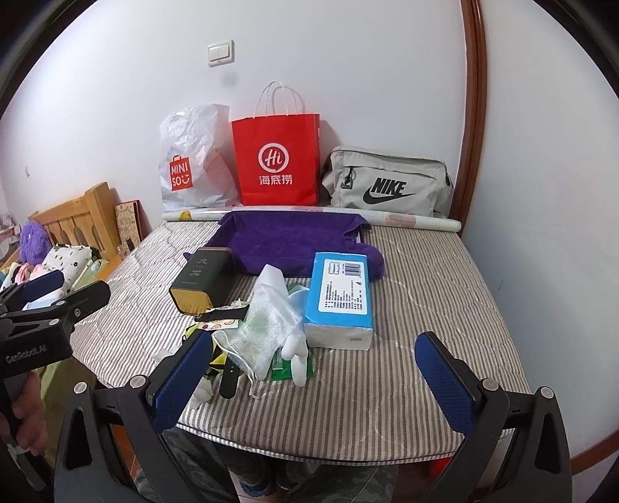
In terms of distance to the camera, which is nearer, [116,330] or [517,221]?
[116,330]

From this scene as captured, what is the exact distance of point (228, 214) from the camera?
1.943 ft

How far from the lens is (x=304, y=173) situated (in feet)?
2.05

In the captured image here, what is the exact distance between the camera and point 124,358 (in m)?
0.28

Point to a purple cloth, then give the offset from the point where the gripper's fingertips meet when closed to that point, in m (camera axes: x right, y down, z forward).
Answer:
(294, 240), offset (-0.047, -0.089, 0.417)

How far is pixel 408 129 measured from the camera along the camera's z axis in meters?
0.62

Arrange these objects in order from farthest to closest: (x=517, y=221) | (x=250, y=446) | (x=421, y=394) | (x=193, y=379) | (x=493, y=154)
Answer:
(x=493, y=154)
(x=517, y=221)
(x=421, y=394)
(x=250, y=446)
(x=193, y=379)

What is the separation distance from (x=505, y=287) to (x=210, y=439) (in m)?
0.72

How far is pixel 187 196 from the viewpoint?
611mm

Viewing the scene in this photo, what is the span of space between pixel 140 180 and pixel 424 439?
116.7 centimetres

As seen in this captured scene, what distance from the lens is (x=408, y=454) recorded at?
7.79 inches

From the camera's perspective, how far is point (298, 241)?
54.3cm

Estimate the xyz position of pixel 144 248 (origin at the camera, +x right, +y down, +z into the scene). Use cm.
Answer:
(-47.8, -4.2, 54.7)

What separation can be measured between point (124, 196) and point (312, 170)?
2.880ft

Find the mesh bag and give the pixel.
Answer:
(271, 321)

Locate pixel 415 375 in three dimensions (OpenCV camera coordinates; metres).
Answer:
(0.140, 0.157, 0.285)

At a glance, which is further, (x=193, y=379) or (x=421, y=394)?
(x=421, y=394)

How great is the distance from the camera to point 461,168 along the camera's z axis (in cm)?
65.8

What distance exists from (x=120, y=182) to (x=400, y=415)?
4.058 ft
